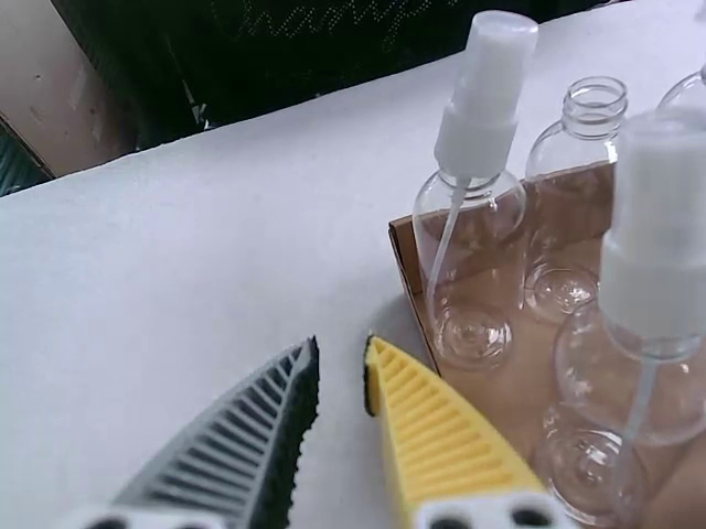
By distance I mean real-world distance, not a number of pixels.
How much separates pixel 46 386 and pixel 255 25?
366mm

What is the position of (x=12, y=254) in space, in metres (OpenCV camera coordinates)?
(-0.245, -0.009, 0.357)

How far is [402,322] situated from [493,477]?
16.8cm

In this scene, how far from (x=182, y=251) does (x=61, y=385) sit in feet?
0.333

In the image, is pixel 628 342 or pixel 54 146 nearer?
pixel 628 342

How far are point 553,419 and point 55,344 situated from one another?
27.1cm

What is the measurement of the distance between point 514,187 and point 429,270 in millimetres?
41

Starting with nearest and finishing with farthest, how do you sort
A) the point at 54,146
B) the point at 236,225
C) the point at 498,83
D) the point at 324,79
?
the point at 498,83 < the point at 236,225 < the point at 324,79 < the point at 54,146

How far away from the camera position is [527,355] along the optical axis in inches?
8.98

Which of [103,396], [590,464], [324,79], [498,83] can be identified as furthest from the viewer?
[324,79]

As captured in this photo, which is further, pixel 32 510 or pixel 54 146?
pixel 54 146

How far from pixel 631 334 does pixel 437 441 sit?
4.5 centimetres

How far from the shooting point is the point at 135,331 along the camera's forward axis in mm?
285

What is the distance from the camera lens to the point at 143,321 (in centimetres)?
28.9

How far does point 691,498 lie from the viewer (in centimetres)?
17.9

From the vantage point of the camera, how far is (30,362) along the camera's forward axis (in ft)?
0.942

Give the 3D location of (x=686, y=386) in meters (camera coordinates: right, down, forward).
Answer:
(0.072, 0.026, 0.109)

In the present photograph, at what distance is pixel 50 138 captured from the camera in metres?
0.885

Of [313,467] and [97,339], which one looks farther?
[97,339]

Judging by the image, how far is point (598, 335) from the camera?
0.106m

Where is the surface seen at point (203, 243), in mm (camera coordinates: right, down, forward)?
(-98, -15, 322)

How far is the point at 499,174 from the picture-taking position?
0.507ft

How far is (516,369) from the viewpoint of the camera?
0.225 m
